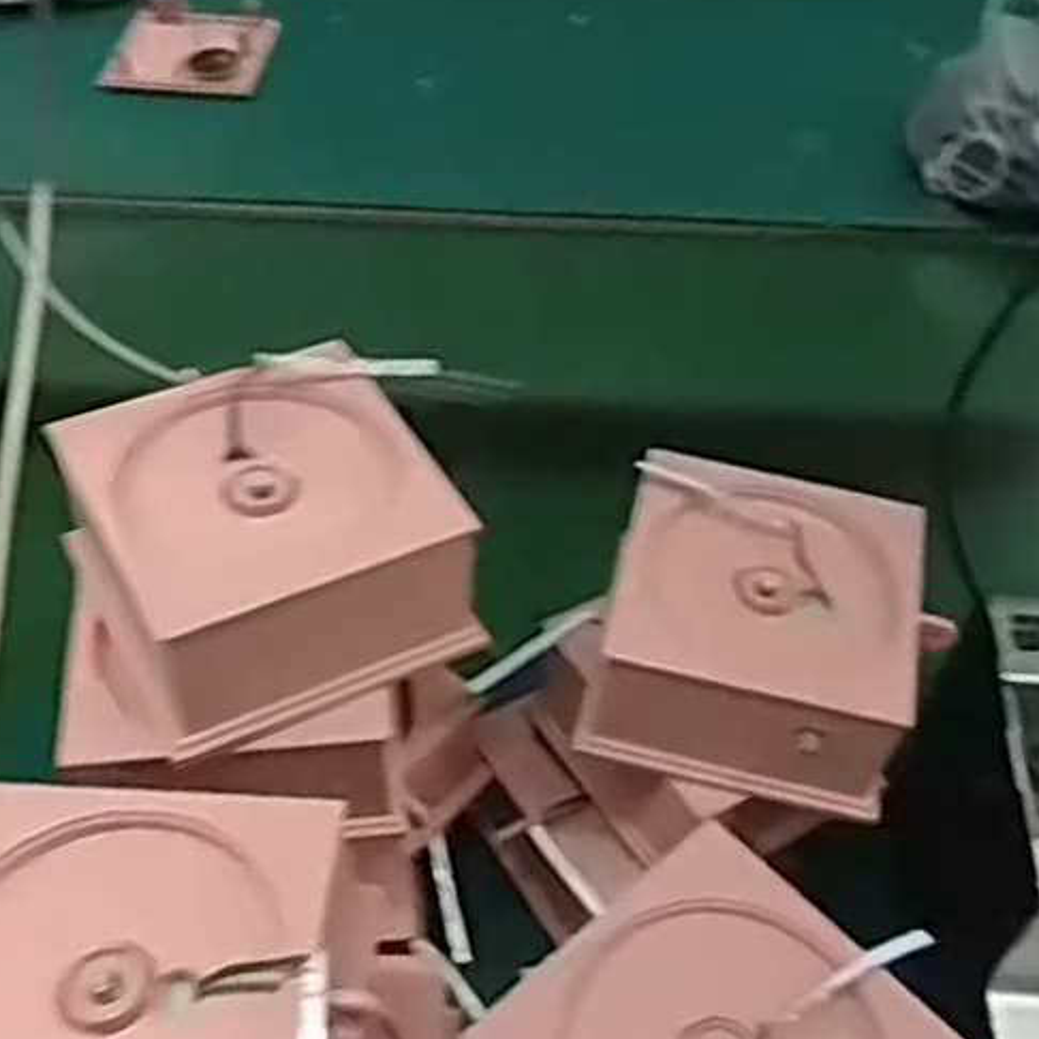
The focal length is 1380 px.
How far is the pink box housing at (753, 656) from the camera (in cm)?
49.9
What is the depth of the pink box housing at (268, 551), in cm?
45.0
